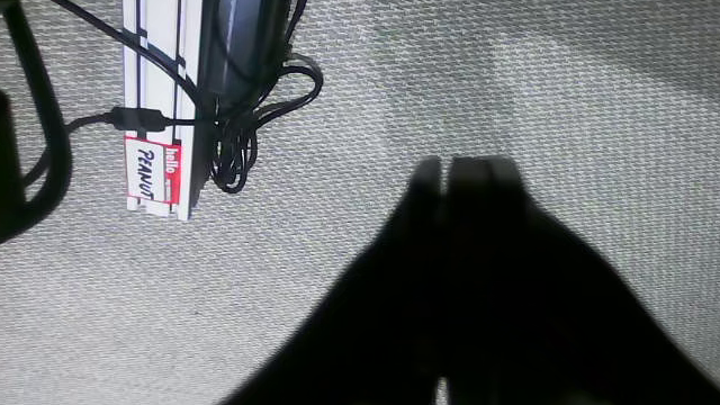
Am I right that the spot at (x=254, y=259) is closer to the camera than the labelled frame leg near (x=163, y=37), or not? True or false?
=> False.
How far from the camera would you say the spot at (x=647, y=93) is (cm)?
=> ~57.4 centimeters.
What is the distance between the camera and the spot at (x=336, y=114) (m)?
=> ~0.622 meters.
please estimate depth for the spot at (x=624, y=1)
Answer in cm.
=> ~52.5 centimeters.
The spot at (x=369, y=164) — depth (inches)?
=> ~25.8 inches.
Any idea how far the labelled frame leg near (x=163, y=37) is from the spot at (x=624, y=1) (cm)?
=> ~38.7 centimeters.
